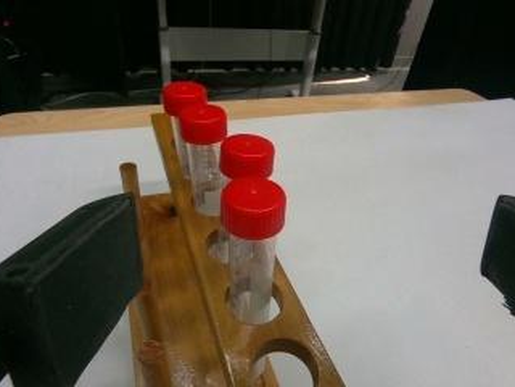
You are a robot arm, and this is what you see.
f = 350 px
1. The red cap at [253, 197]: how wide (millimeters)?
20 mm
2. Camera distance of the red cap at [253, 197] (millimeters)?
109 mm
